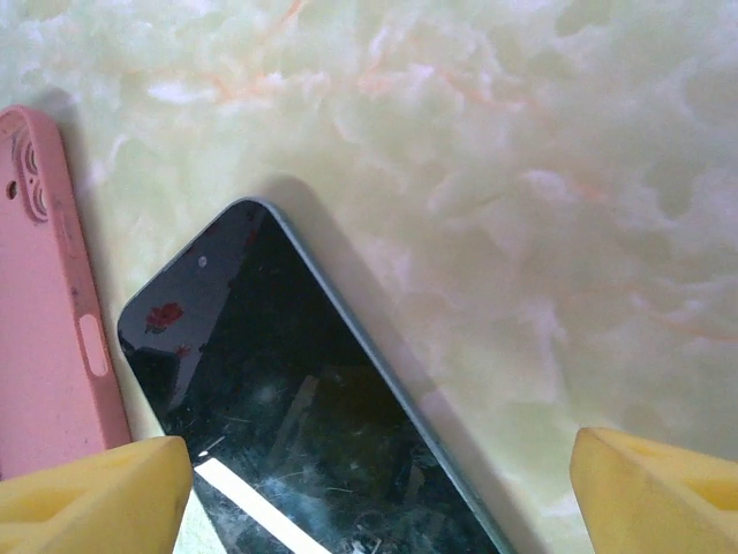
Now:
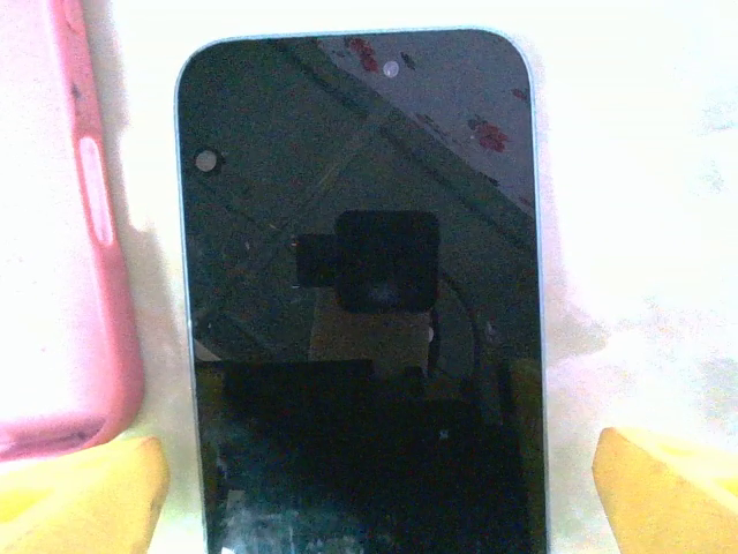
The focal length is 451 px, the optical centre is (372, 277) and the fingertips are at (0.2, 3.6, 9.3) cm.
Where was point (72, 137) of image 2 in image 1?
[74, 319]
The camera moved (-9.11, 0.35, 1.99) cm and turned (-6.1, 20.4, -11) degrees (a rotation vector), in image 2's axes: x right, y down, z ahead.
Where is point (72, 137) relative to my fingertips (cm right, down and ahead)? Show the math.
Same point in image 1: (74, 319)
Lens distortion: small
Without the rotation = (74, 319) rotated by (6.1, -20.4, 11) degrees = (-245, 176)
Shift in x = -245 - 72 = -317 px
Pixels from centre = -245 - 372 = -617 px
Depth = (focal length * move right - pixels from centre * move ahead) / shift = (451 * (-9.11) - (-617) * 1.99) / (-317) = (-4108.61 - (-1227.83)) / (-317) = -2880.78 / (-317) = 9.1 cm
Right of the camera = (x - centre x) * depth / focal length = (72 - 372) * 9.1 / 451 = -6.1 cm
Down from the camera = (y - centre y) * depth / focal length = (137 - 277) * 9.1 / 451 = -2.8 cm
Offset = (right, down, depth) - fingertips = (-6.1, -2.8, 9.1) - (0.2, 3.6, 9.3) = (-6.3, -6.4, -0.2) cm
Between the fingers? no
